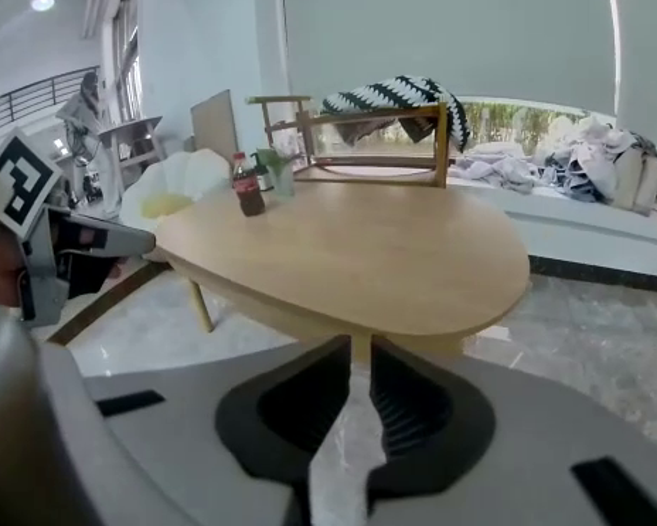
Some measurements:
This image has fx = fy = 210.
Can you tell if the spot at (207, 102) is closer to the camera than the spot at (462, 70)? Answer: no
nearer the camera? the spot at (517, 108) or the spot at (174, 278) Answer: the spot at (517, 108)
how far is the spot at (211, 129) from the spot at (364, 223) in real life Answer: 1.632m
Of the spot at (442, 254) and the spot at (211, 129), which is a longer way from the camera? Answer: the spot at (211, 129)
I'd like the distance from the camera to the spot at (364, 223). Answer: 0.428m
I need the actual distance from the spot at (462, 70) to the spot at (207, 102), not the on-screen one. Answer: 1.677m
